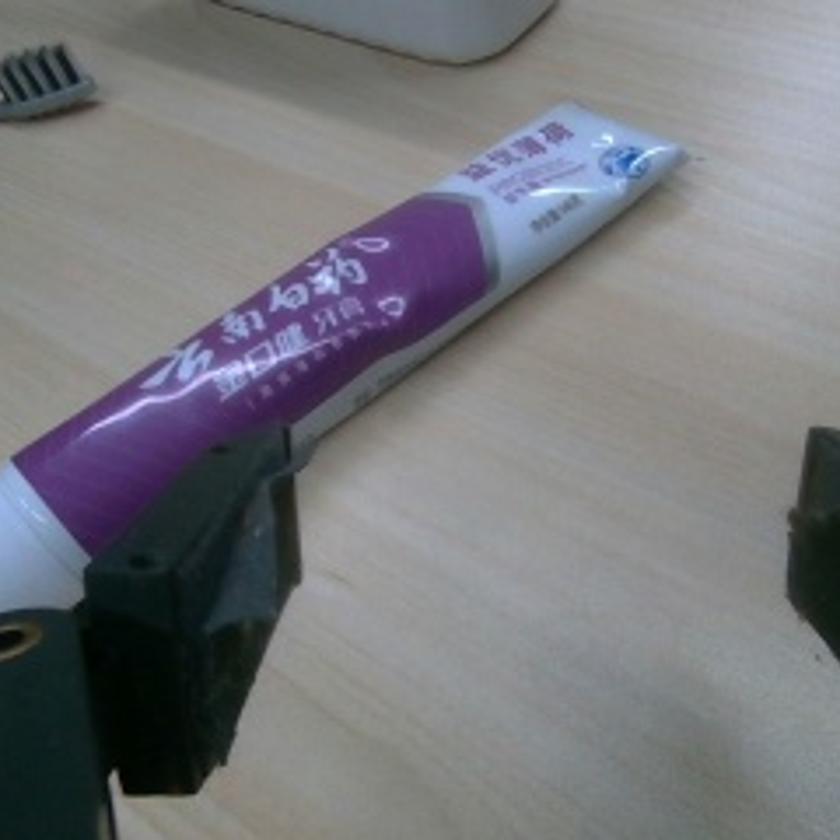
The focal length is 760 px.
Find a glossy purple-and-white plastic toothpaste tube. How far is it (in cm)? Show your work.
Position in the image: (313, 344)
Edge pixels: (251, 299), (335, 424)
Span in pixels = sqrt((335 - 251)^2 + (424 - 299)^2) = 151 px
Real span ≈ 3.1 cm
Distance from the camera = focal length * real span / span in pixels = 760 * 3.1 / 151 = 15.6 cm
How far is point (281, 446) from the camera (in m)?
0.094
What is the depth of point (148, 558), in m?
0.067
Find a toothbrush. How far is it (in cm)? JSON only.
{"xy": [40, 78], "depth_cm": 24.8}
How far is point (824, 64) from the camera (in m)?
0.238
